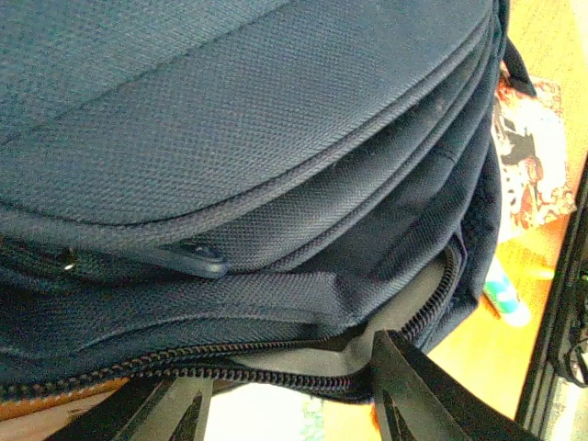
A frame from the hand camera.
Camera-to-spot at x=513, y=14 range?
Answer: 30.1 centimetres
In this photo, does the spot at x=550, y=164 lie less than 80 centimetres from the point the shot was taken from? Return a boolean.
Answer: true
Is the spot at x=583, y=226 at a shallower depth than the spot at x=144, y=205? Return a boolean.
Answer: false
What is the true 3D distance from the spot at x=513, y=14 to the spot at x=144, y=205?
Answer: 36.4 centimetres
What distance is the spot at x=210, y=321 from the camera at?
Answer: 8.3 centimetres
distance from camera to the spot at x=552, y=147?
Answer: 34.3 centimetres
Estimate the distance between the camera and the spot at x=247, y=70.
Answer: 6.8 centimetres
